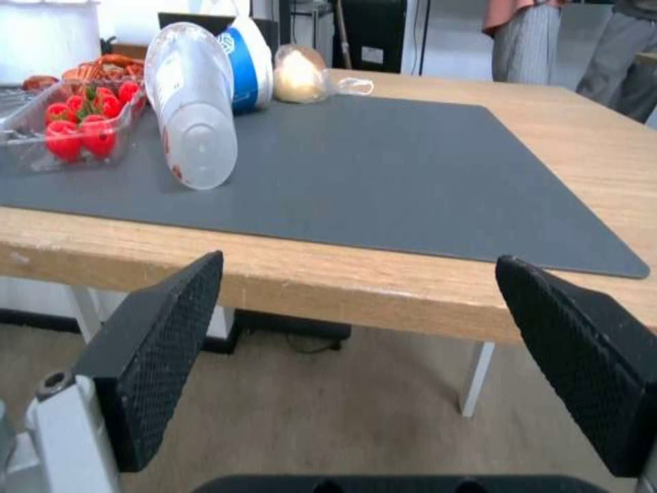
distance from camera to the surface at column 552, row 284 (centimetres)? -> Approx. 9.5 cm.
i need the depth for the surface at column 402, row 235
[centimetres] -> Approx. 22.0 cm.
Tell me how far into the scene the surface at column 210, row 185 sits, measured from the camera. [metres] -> Approx. 0.267 m.
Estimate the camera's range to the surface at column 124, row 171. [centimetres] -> Approx. 28.9 cm.
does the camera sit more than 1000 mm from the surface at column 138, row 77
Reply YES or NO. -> NO.
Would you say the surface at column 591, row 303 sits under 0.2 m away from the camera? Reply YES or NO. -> YES.
